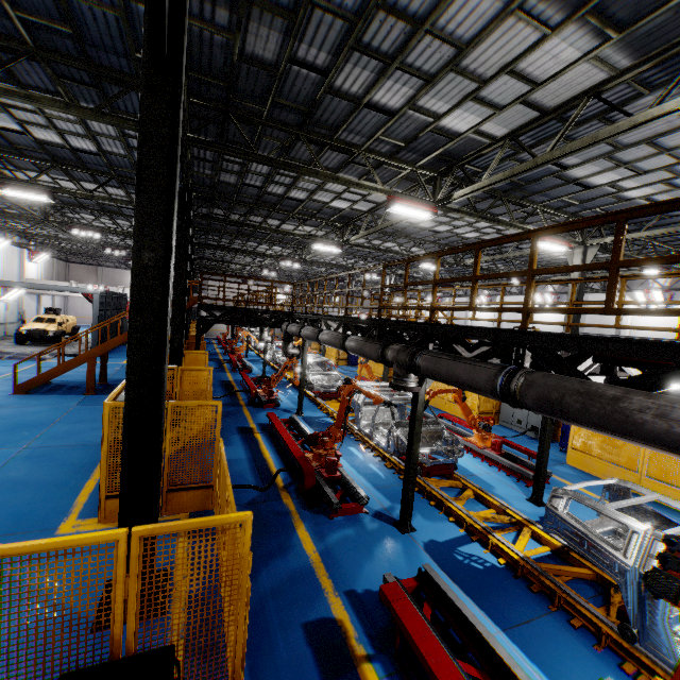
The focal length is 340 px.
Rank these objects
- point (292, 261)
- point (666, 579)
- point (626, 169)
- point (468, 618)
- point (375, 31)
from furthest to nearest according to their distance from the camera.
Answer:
point (292, 261), point (626, 169), point (375, 31), point (468, 618), point (666, 579)

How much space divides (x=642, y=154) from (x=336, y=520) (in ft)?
39.5

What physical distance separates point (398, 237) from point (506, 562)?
1667 cm

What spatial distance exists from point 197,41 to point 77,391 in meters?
14.0

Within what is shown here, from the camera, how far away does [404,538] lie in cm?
659

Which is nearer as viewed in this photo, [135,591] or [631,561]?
[135,591]

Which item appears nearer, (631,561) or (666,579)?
(666,579)

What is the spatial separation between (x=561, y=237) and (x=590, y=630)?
519 inches

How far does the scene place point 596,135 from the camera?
667cm

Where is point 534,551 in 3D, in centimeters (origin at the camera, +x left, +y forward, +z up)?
(-368, 642, -400)

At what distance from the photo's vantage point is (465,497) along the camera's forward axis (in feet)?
26.4

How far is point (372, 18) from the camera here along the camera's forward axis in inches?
225

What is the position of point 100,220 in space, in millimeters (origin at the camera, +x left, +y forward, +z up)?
(16043, 22766, 8004)

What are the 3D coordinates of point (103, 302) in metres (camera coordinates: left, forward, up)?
(16.60, 23.88, 2.65)

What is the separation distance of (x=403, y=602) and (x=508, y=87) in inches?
369

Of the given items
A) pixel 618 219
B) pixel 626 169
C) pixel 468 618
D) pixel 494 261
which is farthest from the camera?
pixel 494 261

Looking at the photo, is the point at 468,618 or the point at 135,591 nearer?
the point at 135,591

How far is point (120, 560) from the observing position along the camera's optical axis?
2.76 metres

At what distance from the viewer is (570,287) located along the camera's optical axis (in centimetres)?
1438

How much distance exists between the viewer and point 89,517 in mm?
6336

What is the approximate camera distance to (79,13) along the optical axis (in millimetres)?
6164

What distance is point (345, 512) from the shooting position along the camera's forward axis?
278 inches

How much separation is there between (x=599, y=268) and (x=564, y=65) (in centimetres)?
521
